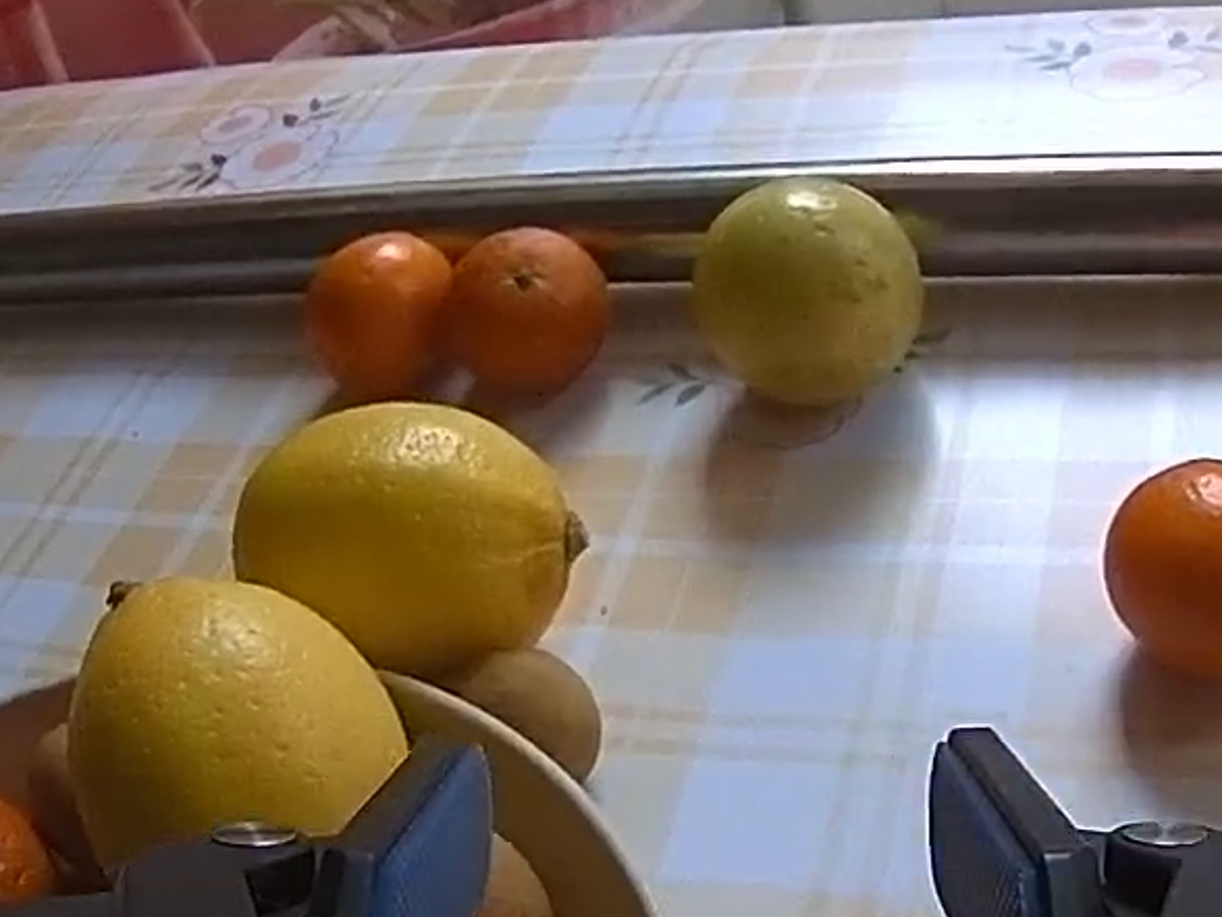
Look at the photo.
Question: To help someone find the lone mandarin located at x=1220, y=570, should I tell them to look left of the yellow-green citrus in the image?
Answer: no

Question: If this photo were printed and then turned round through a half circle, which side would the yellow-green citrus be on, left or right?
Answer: left

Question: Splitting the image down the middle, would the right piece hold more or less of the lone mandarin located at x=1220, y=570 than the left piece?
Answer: more

